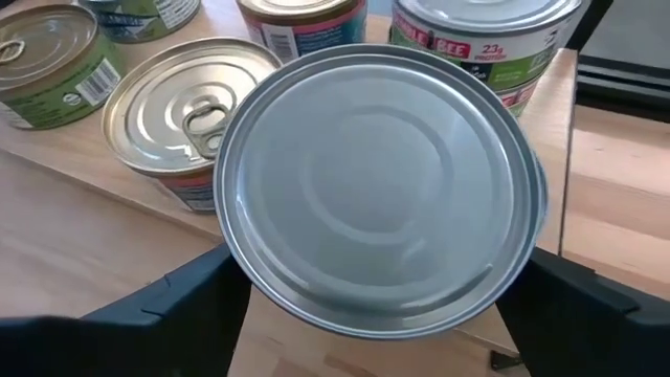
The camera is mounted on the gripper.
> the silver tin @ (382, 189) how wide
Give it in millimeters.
79 mm.
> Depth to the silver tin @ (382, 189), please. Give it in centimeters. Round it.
8 cm.
